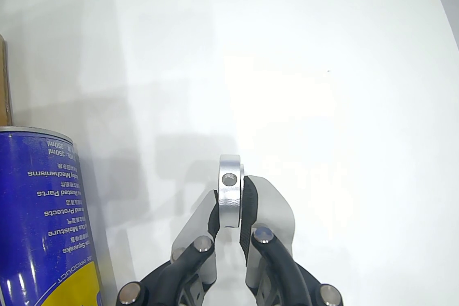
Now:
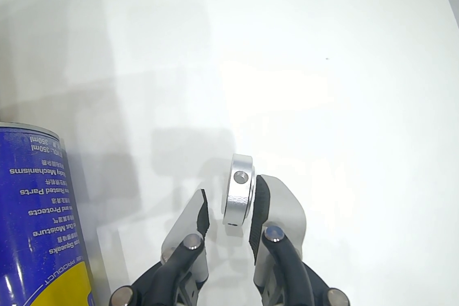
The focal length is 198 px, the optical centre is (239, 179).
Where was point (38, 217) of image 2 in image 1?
[53, 217]
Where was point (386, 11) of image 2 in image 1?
[385, 25]
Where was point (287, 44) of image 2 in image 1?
[290, 57]
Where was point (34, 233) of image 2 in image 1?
[49, 233]
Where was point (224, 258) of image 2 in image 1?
[229, 260]
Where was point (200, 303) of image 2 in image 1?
[204, 305]
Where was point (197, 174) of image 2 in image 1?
[200, 178]
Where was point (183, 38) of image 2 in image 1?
[192, 49]
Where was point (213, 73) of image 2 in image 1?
[219, 83]
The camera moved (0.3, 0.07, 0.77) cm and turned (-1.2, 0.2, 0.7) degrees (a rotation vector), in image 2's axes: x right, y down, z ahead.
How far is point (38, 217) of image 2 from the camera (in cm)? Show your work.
Same point in image 1: (53, 217)
Lens distortion: too large to triangulate
Estimated depth ≈ 11.5 cm
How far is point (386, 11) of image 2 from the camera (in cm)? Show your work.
Same point in image 1: (385, 25)
Lens distortion: too large to triangulate
Estimated depth ≈ 17.2 cm
